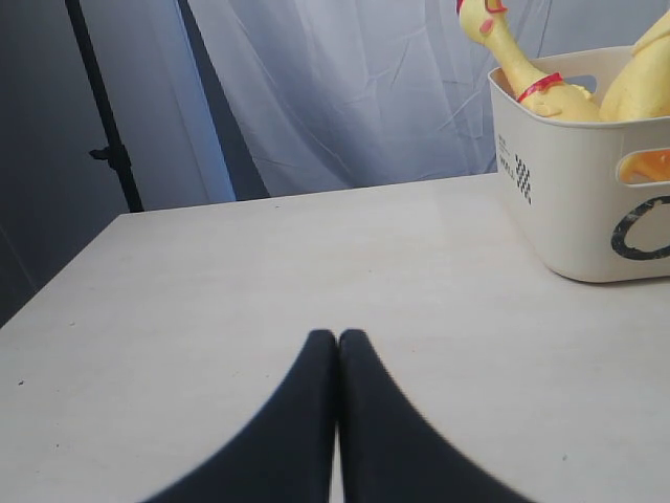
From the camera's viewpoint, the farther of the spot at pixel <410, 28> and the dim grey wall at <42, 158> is the dim grey wall at <42, 158>.
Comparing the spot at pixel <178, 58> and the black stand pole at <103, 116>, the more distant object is the spot at pixel <178, 58>.
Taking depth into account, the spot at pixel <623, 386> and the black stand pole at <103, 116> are 0.76 metres apart.
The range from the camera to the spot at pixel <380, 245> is 0.56 metres.
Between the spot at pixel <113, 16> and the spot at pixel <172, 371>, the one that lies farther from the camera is the spot at pixel <113, 16>.
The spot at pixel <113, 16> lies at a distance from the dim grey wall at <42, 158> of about 0.33 metres.
